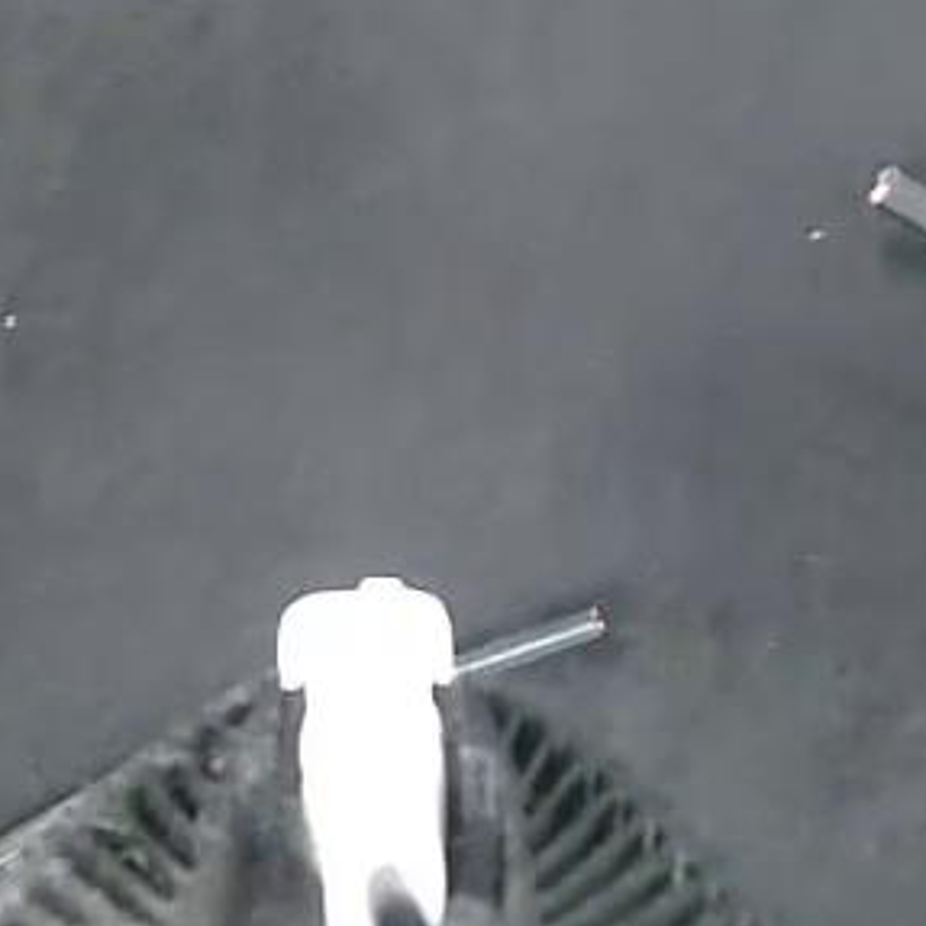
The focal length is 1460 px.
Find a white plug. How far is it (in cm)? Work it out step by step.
Pixel: (366, 650)
Edges: (301, 777), (443, 777)
Size in the image = 443 - 301 = 142 px
Physical size ≈ 1.2 cm
Depth = focal length · physical size / size in the image = 1460 · 1.2 / 142 = 12.3 cm
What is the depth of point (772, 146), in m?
0.199
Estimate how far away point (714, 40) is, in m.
0.197
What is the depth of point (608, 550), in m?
0.203
